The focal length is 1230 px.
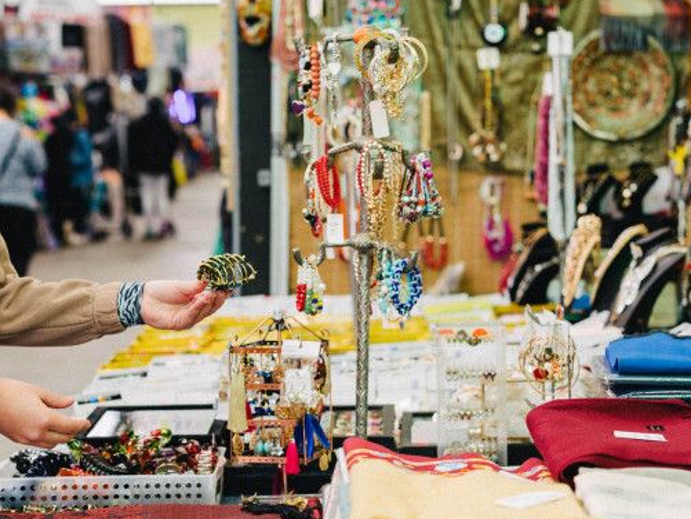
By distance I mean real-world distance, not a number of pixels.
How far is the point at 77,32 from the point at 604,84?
974 centimetres

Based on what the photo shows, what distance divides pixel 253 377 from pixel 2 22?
42.4 feet

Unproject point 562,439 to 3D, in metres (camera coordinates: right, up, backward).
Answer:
(0.30, -0.25, -1.70)

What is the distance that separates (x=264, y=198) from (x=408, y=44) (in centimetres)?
364

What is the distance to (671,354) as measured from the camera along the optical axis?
224 centimetres

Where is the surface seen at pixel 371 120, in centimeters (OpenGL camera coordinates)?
(5, 25, -219)

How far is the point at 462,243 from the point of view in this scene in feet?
19.0

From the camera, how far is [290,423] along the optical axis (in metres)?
2.27

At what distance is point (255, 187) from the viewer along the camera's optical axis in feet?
19.1

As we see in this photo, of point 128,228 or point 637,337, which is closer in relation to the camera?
point 637,337

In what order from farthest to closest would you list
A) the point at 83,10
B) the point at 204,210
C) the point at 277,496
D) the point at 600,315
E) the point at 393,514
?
the point at 204,210 > the point at 83,10 > the point at 600,315 > the point at 277,496 > the point at 393,514

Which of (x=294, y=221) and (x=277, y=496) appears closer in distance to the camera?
(x=277, y=496)

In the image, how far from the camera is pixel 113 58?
14.6 metres

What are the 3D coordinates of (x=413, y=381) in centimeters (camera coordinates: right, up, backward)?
(18, -32, -323)

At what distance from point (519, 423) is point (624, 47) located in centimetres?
366

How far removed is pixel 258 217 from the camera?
5.85 metres

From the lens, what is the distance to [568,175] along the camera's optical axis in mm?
4691

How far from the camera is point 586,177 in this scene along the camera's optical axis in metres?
5.49

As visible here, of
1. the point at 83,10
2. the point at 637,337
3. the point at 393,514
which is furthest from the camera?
the point at 83,10

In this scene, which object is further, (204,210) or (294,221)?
(204,210)

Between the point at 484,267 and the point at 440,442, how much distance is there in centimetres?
357

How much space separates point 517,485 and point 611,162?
438 centimetres

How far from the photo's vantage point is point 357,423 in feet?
7.45
